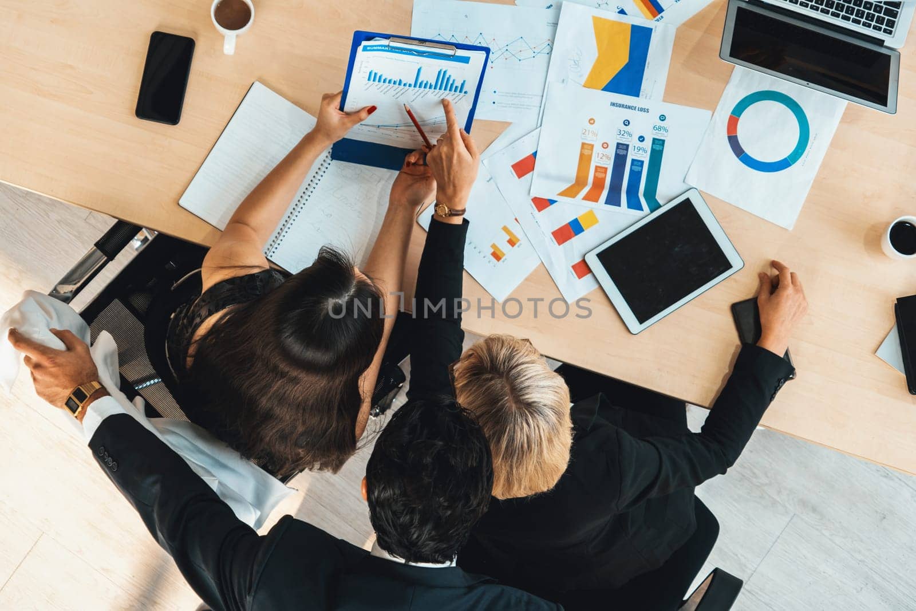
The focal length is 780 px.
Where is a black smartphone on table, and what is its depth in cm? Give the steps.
Location: (165, 78)
Edge pixels: (157, 122), (174, 34)
Size in pixels = √((174 - 157)² + (122 - 34)²) = 90 px
Actual size ≈ 15.1 cm
Distance from the camera = focal length · actual size / size in pixels = 780 · 15.1 / 90 = 130.9 cm
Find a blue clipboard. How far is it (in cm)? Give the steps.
Location: (380, 149)
Edge pixels: (346, 160), (446, 43)
Size in pixels = √((446 - 346)² + (160 - 43)²) = 154 px
Actual size ≈ 26.2 cm
Distance from the camera = focal length · actual size / size in pixels = 780 · 26.2 / 154 = 132.7 cm
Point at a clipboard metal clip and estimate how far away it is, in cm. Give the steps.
Location: (422, 47)
Edge pixels: (389, 42), (457, 50)
Size in pixels = √((457 - 389)² + (50 - 42)²) = 68 px
Actual size ≈ 11.0 cm
Distance from the camera = focal length · actual size / size in pixels = 780 · 11.0 / 68 = 126.2 cm
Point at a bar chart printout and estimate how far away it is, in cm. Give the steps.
Location: (614, 150)
Edge pixels: (540, 148), (696, 148)
Size in pixels = 696 - 540 = 156 px
Actual size ≈ 26.3 cm
Distance from the camera = focal length · actual size / size in pixels = 780 · 26.3 / 156 = 131.5 cm
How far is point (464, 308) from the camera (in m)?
1.32
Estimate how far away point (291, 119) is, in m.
1.33
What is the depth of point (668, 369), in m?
1.31
